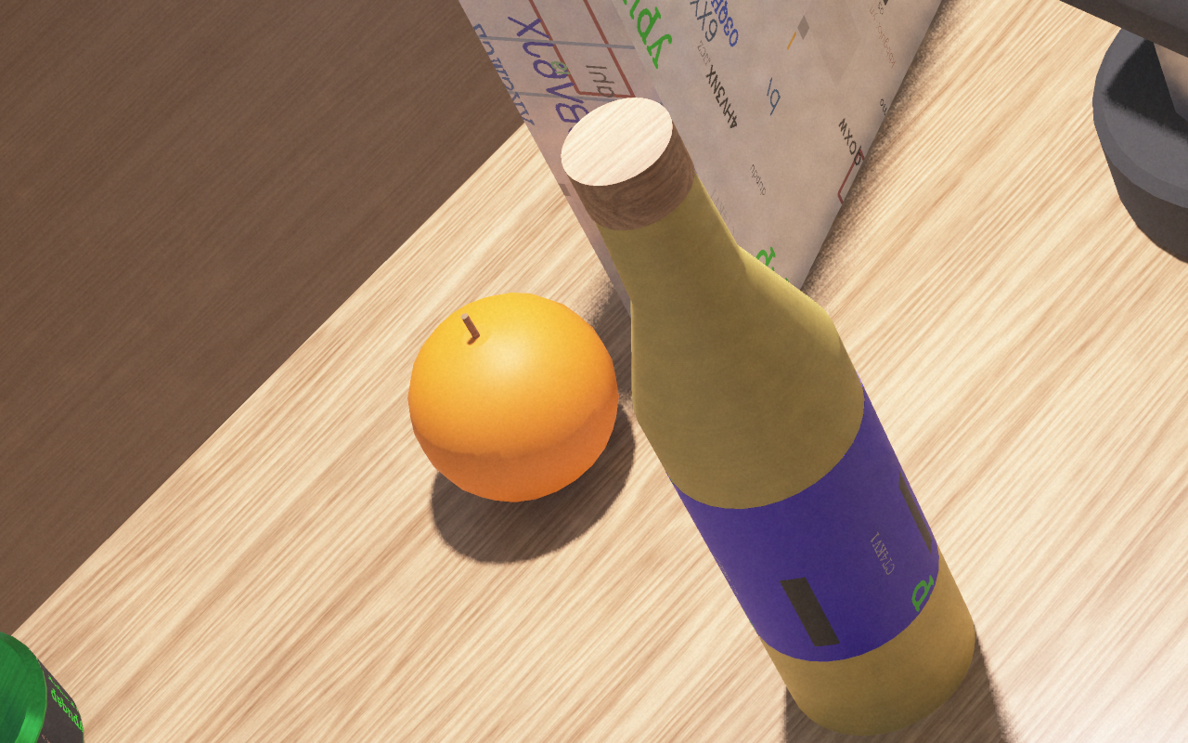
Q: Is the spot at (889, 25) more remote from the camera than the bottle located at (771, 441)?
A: Yep
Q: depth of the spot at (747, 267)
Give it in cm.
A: 80 cm
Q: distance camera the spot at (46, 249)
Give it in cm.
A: 276 cm
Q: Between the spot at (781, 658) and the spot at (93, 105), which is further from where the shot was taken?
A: The spot at (93, 105)
